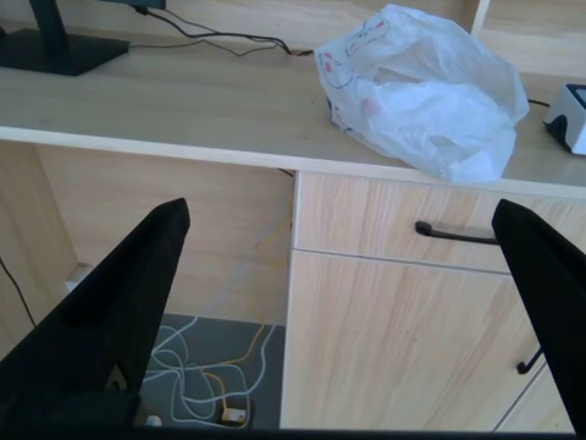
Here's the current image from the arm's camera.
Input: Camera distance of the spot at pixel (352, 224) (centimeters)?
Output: 53.1
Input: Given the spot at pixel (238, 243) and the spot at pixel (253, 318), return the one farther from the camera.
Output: spot at pixel (253, 318)
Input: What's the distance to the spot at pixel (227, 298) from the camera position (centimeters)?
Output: 135.0
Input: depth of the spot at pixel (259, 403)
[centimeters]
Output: 118.0
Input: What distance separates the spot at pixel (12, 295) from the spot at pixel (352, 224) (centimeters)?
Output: 97.7
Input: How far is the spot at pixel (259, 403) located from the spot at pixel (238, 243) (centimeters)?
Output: 47.3
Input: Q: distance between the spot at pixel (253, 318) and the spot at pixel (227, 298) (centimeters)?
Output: 11.8
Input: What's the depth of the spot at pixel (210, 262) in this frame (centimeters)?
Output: 125.0
